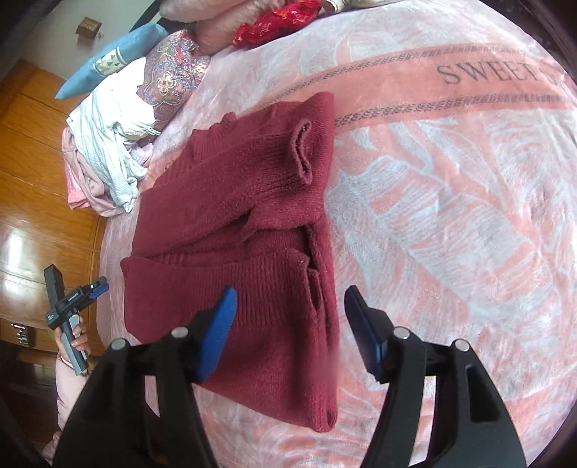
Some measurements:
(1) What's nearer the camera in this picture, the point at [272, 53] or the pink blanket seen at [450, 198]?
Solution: the pink blanket seen at [450, 198]
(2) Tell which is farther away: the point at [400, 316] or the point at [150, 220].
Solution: the point at [150, 220]
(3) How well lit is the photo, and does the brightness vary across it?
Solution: The bed is brightly and evenly lit, while the floor area on the left is darker.
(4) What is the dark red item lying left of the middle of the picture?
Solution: It is a piece of dark red cloth that looks like a partly folded garment.
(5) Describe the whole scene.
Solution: A dark red garment is spread out and partly folded on a bed with a pale pink, leaf-patterned cover. Pillows and other cloths are gathered toward the top left, and a brown floor shows beyond the bed. Two black gripper fingers reach in from the bottom, and a hand with another dark device is at the left edge.
